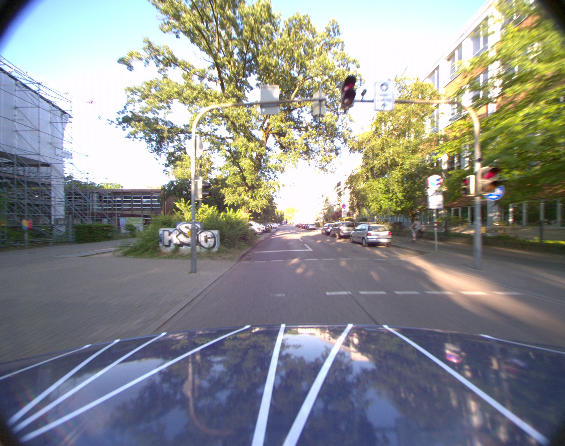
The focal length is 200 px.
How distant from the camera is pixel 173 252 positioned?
9.02 m

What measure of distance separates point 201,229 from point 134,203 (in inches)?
1628

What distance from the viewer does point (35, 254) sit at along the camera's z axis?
9793mm

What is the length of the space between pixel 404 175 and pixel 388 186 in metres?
1.43

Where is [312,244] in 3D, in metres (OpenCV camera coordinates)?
(2.55, 1.71, 17.71)

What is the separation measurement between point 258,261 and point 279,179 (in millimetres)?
11024

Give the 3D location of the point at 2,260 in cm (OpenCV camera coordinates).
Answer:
(-1172, 146, 828)

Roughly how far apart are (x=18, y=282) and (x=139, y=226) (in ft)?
60.3

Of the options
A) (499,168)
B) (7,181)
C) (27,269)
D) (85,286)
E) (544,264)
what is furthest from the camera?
(7,181)

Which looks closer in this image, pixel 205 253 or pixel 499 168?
pixel 499 168

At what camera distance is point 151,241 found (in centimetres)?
896

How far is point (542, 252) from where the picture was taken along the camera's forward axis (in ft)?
31.7

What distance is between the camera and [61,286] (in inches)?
207

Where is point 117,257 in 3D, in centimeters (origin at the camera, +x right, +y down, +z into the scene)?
(-788, 154, 940)

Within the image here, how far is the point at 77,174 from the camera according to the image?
2307cm

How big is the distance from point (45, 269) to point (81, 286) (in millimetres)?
3289

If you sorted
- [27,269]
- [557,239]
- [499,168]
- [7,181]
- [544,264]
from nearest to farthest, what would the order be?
[499,168] → [27,269] → [544,264] → [557,239] → [7,181]

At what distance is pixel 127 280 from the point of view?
5934 millimetres

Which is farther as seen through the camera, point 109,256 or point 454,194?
point 109,256

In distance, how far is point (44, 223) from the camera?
1592cm

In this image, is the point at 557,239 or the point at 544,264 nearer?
the point at 544,264

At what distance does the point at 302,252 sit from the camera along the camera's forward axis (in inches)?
506

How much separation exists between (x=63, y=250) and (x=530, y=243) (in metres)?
27.6
